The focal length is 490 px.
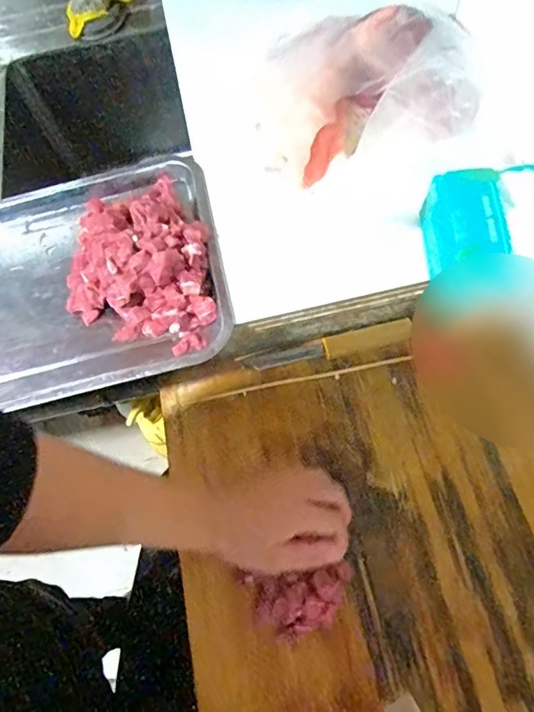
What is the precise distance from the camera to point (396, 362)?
515 millimetres

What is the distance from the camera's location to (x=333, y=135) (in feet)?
1.71

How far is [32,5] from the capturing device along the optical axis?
72.2cm

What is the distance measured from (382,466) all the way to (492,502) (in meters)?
0.10

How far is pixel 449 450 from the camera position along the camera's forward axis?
0.48 meters

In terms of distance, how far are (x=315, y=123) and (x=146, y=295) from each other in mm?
229

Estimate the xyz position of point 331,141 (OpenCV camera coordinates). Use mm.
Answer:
(68, -227, 518)

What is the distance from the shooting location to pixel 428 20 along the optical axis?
476mm

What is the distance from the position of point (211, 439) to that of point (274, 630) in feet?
0.59

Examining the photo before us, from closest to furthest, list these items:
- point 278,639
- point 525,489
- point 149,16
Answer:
point 278,639, point 525,489, point 149,16

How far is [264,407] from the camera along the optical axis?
0.51 m

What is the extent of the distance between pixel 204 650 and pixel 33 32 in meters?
0.83

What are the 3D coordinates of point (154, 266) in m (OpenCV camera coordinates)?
(-0.104, -0.083, 0.454)

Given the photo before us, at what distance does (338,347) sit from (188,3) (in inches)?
20.68

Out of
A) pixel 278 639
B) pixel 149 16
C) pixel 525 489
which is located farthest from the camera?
pixel 149 16

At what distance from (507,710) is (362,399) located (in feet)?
0.91

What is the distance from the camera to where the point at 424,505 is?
0.46 meters

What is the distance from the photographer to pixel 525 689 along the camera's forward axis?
1.314 ft

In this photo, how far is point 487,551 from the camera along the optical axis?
0.44m

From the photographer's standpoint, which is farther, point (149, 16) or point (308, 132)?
point (149, 16)

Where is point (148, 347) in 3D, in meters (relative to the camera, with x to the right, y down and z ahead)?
(-0.114, -0.008, 0.470)

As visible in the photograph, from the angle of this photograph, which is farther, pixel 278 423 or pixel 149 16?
pixel 149 16
